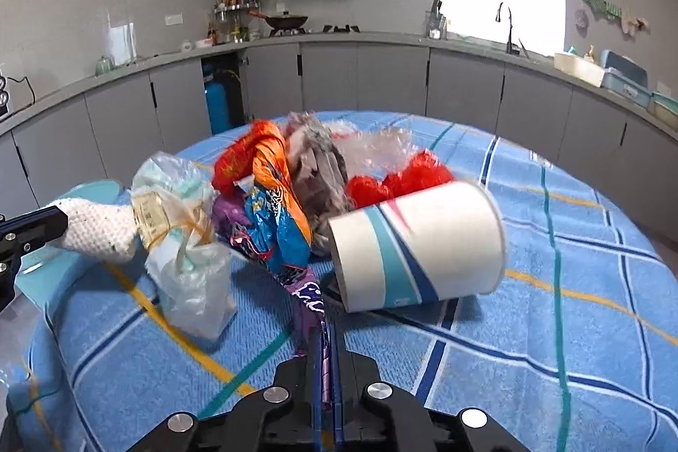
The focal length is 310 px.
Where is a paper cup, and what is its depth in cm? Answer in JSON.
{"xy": [418, 249], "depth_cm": 14.0}
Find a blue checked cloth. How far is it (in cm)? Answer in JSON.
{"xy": [547, 354], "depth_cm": 13.1}
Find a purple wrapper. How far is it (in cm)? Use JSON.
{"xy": [306, 298], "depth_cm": 13.8}
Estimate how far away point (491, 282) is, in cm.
14.7
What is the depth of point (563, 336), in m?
0.14
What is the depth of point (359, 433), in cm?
6.7
